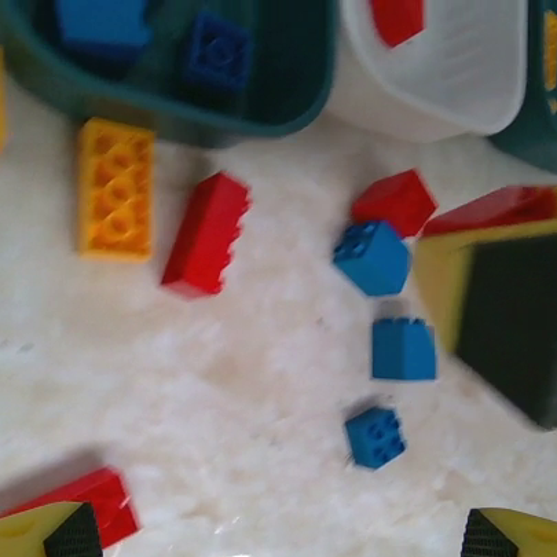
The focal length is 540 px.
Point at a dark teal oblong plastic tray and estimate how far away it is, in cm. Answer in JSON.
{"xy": [91, 85], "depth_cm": 21.1}
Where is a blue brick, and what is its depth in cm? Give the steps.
Location: (373, 255)
Endpoints: (347, 231), (404, 285)
Size in the image = √((404 - 347)² + (285 - 231)²) = 79 px
Real size ≈ 5.1 cm
Depth = focal length × real size / size in the image = 540 × 5.1 / 79 = 34.9 cm
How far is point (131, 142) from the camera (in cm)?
26.5
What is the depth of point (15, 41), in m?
0.202
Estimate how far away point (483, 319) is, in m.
0.151
